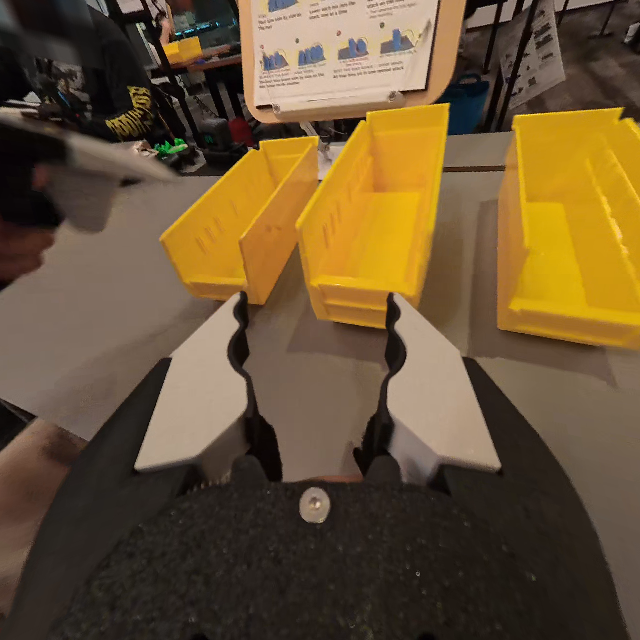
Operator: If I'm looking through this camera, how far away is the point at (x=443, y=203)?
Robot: The camera is 43 cm from the point at (x=443, y=203).
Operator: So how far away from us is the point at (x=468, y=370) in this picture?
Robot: Looks like 8 cm.
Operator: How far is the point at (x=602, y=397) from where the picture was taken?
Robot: 22 cm, roughly.
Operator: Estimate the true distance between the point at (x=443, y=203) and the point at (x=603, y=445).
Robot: approx 36 cm
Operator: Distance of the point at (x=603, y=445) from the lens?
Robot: Estimated at 20 cm.
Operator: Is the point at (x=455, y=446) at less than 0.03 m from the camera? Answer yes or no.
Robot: No
